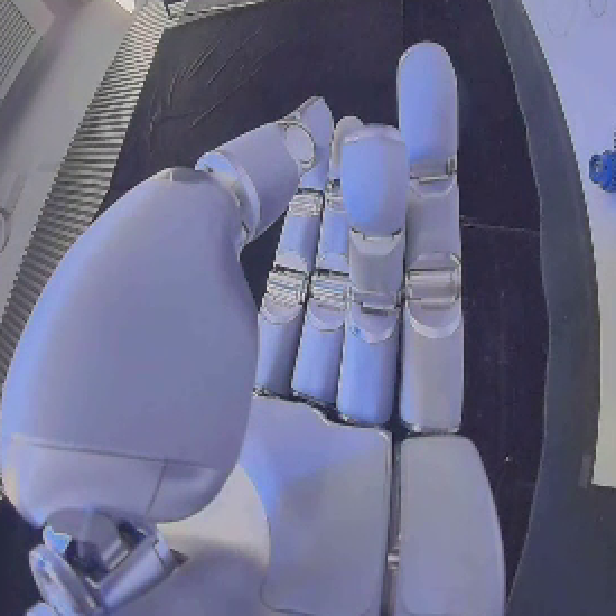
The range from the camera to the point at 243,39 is 88.9 cm.
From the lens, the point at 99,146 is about 95.0 cm away.
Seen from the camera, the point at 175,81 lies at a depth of 90.8 cm.
